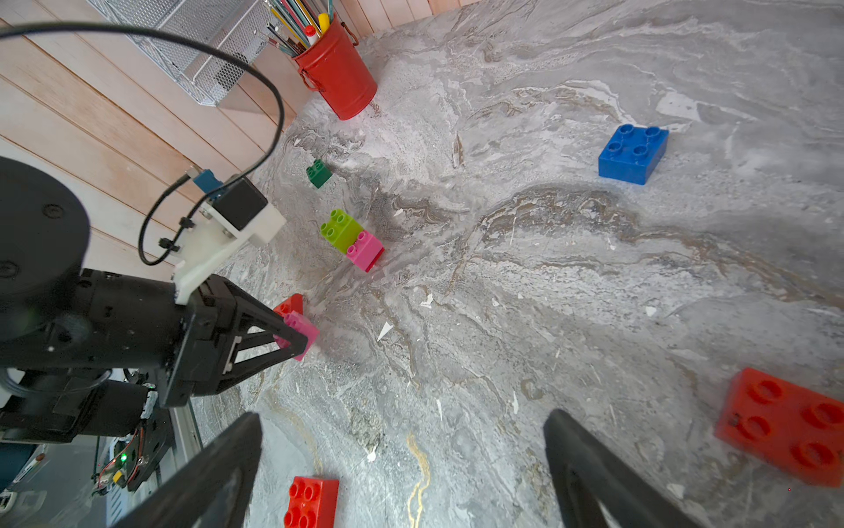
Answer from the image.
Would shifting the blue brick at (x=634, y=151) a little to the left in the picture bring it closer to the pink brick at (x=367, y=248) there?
Yes.
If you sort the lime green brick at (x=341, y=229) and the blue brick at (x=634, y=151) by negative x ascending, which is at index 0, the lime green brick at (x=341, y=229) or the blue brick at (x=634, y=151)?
The blue brick.
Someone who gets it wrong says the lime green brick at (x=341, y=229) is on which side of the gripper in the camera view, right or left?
Right.
